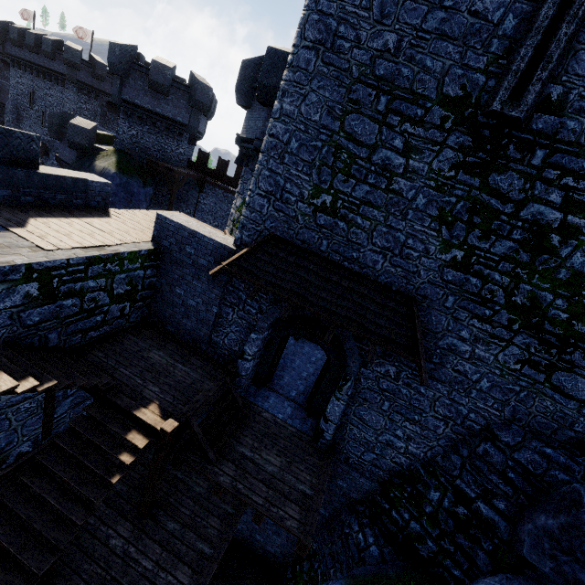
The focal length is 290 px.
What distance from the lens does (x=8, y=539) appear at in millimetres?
5375

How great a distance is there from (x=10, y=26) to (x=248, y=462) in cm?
5038

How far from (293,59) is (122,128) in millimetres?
21057

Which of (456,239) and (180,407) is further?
(180,407)

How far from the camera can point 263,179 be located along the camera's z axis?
8.18 m

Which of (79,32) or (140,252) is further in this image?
(79,32)

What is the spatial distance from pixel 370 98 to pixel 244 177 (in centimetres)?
909

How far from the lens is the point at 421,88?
21.5 feet

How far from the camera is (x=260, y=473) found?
779cm

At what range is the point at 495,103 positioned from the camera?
6094mm

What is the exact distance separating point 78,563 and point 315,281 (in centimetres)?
867

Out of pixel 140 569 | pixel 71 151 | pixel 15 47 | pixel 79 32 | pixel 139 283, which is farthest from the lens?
pixel 79 32

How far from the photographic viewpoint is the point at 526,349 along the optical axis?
707cm

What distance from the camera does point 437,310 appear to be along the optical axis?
24.6 feet

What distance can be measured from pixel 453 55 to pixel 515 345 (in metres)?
6.73

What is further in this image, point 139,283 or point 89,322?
point 139,283

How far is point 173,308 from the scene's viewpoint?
33.2 ft

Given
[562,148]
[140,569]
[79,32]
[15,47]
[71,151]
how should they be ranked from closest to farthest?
1. [562,148]
2. [140,569]
3. [71,151]
4. [15,47]
5. [79,32]

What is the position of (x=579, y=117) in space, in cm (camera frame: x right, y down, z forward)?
(572, -349, 584)

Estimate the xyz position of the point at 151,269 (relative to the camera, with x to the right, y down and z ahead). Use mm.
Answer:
(-4647, -767, 9625)

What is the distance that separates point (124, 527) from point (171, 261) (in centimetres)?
744

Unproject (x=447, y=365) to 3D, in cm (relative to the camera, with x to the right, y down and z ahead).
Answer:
(410, 192, 774)

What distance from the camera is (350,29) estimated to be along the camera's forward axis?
6.73 metres
